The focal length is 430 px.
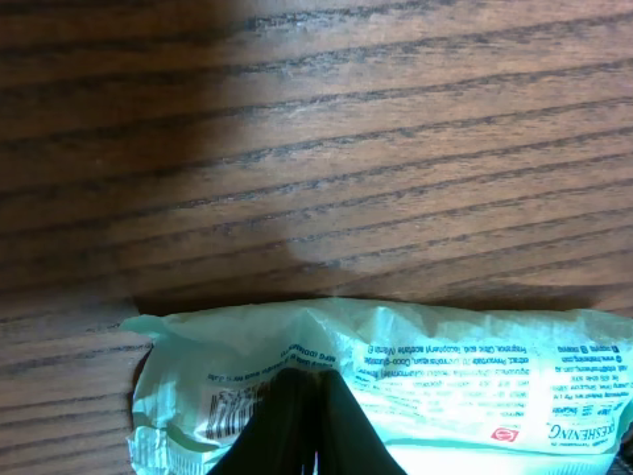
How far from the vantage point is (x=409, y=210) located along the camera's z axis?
9.3cm

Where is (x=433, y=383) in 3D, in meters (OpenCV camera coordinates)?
(0.026, 0.032, 0.095)

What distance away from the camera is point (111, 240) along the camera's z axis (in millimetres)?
77

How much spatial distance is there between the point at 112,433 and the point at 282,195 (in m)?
0.07

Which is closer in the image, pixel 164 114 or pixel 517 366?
pixel 164 114

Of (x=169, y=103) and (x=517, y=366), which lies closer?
(x=169, y=103)

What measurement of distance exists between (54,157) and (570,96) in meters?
0.10

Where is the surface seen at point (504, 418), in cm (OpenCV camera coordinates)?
(4.3, 4.2, 9.8)

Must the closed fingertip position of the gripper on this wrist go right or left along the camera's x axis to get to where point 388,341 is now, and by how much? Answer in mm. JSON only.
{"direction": "right", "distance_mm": 18}

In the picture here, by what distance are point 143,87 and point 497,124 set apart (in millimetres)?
68

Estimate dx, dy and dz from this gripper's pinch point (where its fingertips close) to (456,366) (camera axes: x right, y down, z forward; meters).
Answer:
(0.034, -0.005, 0.000)

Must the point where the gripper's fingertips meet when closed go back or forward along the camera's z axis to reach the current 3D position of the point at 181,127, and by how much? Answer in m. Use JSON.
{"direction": "back", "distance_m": 0.024}

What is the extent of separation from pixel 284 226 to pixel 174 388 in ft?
0.14

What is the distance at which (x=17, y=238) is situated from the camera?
0.07 metres

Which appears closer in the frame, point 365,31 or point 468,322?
point 365,31

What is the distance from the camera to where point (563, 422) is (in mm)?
101

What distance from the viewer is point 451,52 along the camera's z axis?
78 mm

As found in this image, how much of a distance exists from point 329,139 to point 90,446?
8.9cm

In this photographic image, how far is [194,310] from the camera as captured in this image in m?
0.09

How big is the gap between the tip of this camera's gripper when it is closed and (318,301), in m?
0.02

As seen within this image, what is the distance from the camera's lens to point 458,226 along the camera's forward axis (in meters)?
0.10

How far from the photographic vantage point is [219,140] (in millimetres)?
74

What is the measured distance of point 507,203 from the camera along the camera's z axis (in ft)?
0.33

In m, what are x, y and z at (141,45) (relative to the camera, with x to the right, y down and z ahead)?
(-0.026, -0.029, 0.064)

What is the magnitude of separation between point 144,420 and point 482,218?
0.09 metres
